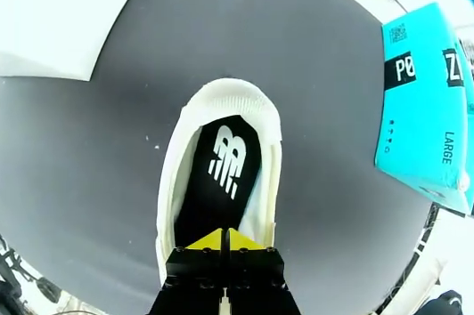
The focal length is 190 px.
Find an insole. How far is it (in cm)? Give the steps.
Location: (226, 164)
Endpoints: (190, 176), (250, 192)
Apparent size = sqrt((250 - 190)^2 + (192 - 176)^2) = 62 px
Actual size: about 5.3 cm
Depth = focal length * actual size / apparent size = 190 * 5.3 / 62 = 16.2 cm
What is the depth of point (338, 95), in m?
0.20
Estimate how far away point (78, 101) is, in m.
0.17
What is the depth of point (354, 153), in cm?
21.8
